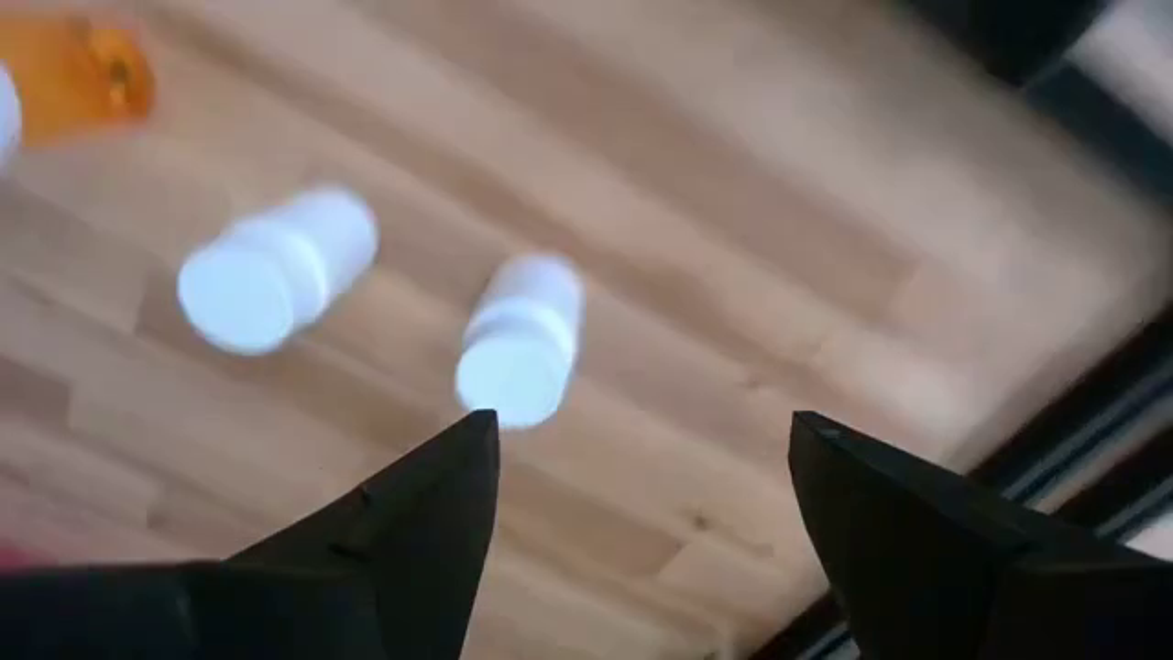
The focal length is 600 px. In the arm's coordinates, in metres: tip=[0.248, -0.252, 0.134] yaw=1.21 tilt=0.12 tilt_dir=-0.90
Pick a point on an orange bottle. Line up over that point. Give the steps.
Orange bottle: pixel (79, 83)
Going straight down, the gripper lands at: (646, 217)
Error right in the picture ≈ -0.192 m
Error up in the picture ≈ 0.050 m
Picture right, in the arm's axes = (cos(yaw), sin(yaw)) = (cos(1.21), sin(1.21)) = (0.353, 0.936)
Picture up, in the arm's axes = (-sin(yaw), cos(yaw)) = (-0.936, 0.353)
Move = error right × picture right + error up × picture up = -0.192 × (0.353, 0.936) + 0.050 × (-0.936, 0.353) = (-0.115, -0.162) m
Target = tip + move = (0.248, -0.252) + (-0.115, -0.162) = (0.133, -0.414) m
Length of the move = √((-0.115)² + (-0.162)²) = 0.199 m
Lined up already (within 0.02 m)? 0.199 ≥ 0.02, so no
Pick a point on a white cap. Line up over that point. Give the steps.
White cap: pixel (266, 275)
Going straight down, the gripper lands at: (646, 217)
Error right in the picture ≈ -0.114 m
Error up in the picture ≈ 0.001 m
Picture right, in the arm's axes = (cos(yaw), sin(yaw)) = (cos(1.21), sin(1.21)) = (0.353, 0.936)
Picture up, in the arm's axes = (-sin(yaw), cos(yaw)) = (-0.936, 0.353)
Move = error right × picture right + error up × picture up = -0.114 × (0.353, 0.936) + 0.001 × (-0.936, 0.353) = (-0.041, -0.106) m
Target = tip + move = (0.248, -0.252) + (-0.041, -0.106) = (0.207, -0.358) m
Length of the move = √((-0.041)² + (-0.106)²) = 0.114 m
Lined up already (within 0.02 m)? 0.114 ≥ 0.02, so no
